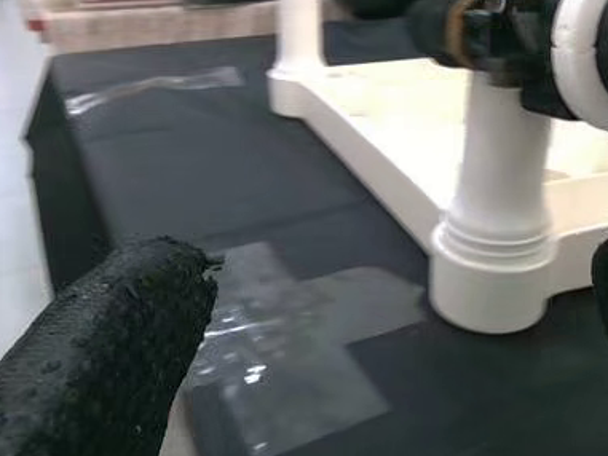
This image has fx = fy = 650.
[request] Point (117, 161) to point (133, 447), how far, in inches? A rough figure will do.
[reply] 17 inches
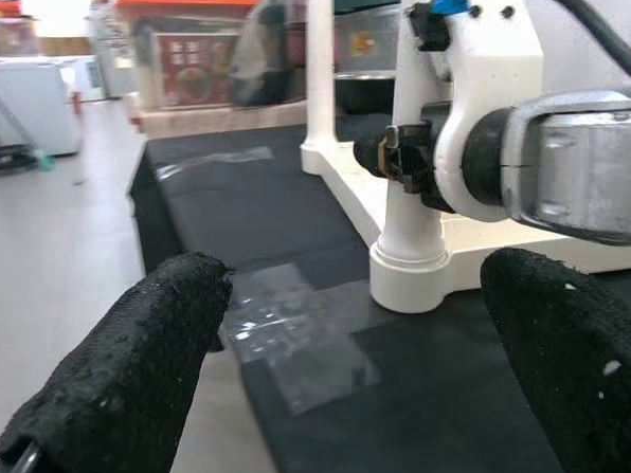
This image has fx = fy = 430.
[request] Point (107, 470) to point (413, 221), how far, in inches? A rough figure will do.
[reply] 9 inches
